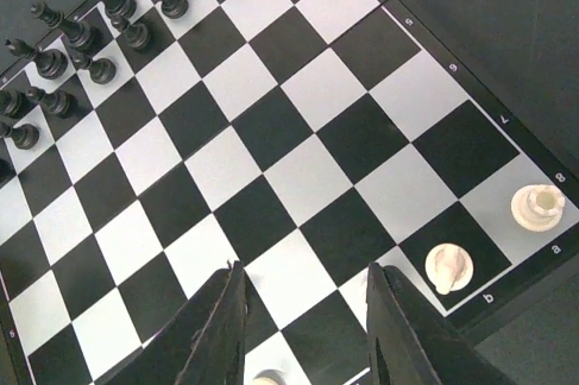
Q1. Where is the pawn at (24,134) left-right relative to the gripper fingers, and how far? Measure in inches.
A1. Probably 6.5 inches left.

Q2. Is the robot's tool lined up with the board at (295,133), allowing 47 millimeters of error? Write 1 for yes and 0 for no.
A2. 1

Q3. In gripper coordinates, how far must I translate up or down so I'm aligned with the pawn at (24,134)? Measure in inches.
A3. It's 2.0 inches down.

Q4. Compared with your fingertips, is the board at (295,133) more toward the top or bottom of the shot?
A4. The board at (295,133) is closer to the top edge than the fingertips.

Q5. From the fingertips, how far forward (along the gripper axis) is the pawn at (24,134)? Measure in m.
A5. Something like 0.170 meters.

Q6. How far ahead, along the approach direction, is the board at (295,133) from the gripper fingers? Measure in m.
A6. About 0.129 meters along the axis.

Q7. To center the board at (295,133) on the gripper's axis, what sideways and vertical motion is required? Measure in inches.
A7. Go 0.1 inches left and 1.1 inches down.

